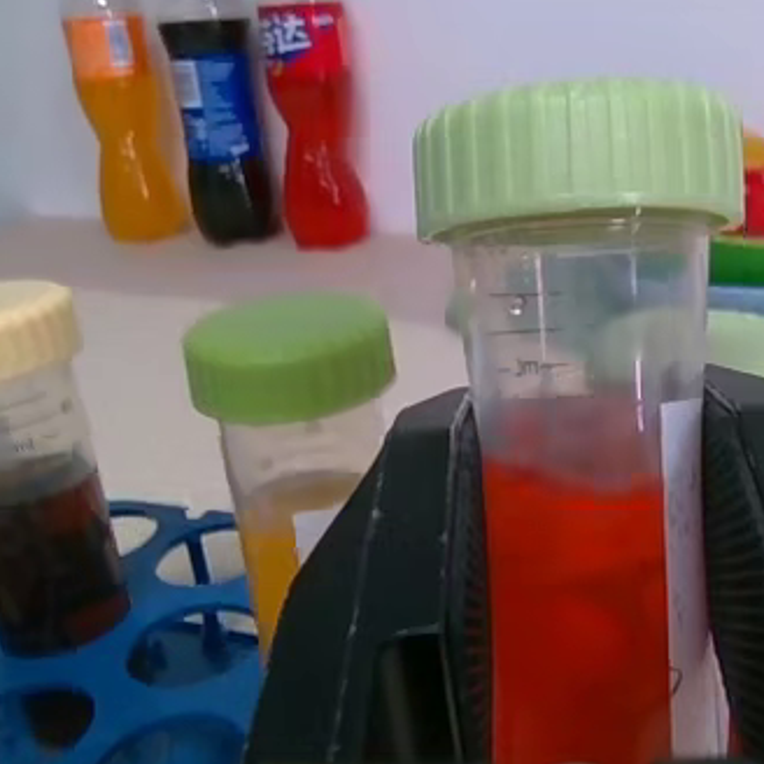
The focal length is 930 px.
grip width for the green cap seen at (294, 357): 3.4 cm
